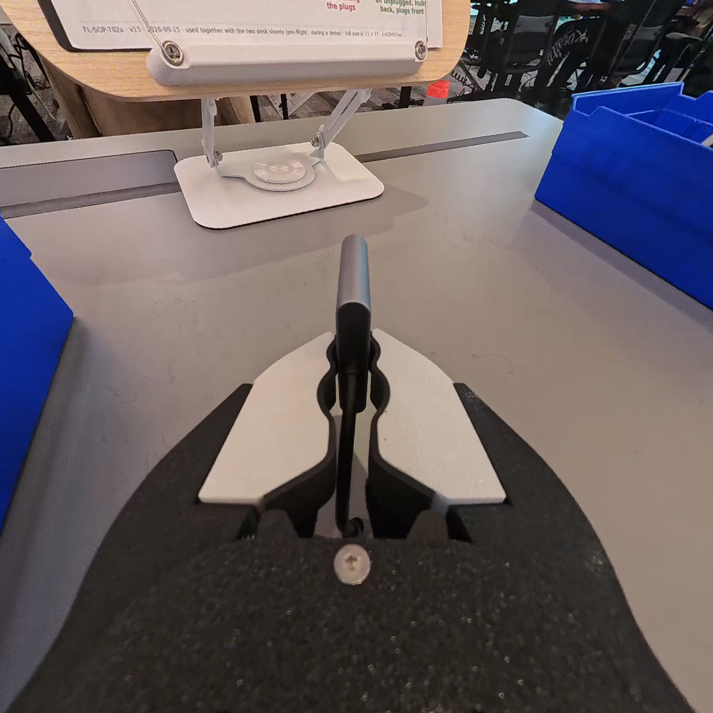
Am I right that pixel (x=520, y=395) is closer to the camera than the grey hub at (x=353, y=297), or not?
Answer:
Nope.
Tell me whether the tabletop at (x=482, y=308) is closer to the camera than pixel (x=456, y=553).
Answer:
Nope.
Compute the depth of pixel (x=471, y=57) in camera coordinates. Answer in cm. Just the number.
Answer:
227.7
